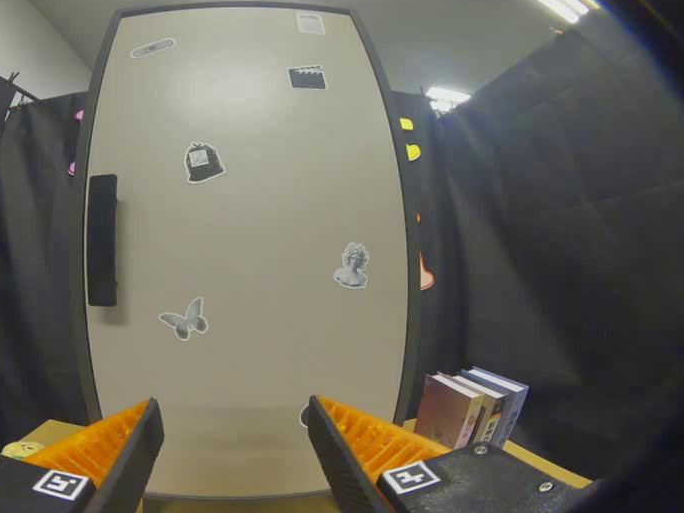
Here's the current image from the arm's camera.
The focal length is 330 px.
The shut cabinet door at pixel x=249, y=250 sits 281 mm from the camera.
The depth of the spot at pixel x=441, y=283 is 1059 mm.
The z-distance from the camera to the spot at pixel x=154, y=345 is 250 mm.
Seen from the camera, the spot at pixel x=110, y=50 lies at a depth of 247 mm.
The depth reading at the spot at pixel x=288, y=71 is 305 mm.
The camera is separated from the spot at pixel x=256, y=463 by 281 mm.
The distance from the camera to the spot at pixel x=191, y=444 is 259 mm.
